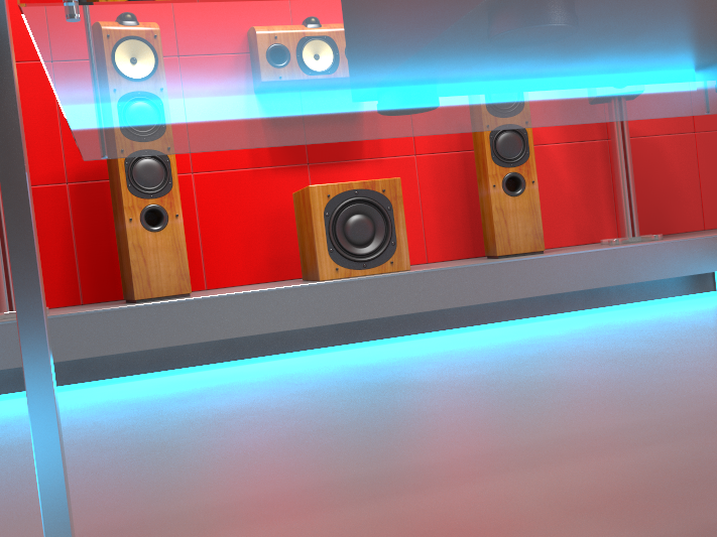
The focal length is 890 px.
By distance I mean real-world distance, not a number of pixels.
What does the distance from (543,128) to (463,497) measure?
3.25 m

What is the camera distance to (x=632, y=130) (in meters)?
4.36

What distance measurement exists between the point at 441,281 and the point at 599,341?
77 cm

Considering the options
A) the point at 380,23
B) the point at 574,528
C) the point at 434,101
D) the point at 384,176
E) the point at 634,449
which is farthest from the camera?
the point at 384,176

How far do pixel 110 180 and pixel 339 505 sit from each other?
94.8 inches

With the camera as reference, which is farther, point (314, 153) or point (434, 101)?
point (314, 153)

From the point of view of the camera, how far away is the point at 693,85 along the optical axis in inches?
31.2

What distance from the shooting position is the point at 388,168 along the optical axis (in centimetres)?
405

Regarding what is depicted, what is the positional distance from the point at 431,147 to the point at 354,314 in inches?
47.6

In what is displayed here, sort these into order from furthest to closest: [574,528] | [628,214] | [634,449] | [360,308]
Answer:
[628,214] > [360,308] > [634,449] > [574,528]

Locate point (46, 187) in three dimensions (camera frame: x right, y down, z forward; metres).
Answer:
(-1.26, -0.33, 3.71)

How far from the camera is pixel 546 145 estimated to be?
4.25 m

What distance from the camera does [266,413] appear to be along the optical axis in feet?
6.90

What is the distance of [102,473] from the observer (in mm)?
1684

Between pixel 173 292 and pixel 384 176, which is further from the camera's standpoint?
pixel 384 176

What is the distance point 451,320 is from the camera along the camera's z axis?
3.50m

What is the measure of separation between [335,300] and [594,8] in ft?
8.97

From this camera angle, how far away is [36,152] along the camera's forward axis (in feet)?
12.1

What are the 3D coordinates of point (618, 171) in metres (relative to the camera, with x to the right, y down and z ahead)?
(1.13, -0.42, 3.81)

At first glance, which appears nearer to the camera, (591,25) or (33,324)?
(591,25)

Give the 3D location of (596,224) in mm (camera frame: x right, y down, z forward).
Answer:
(1163, -217, 4309)

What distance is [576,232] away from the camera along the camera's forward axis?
4282 mm

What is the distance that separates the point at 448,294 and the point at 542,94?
2550mm
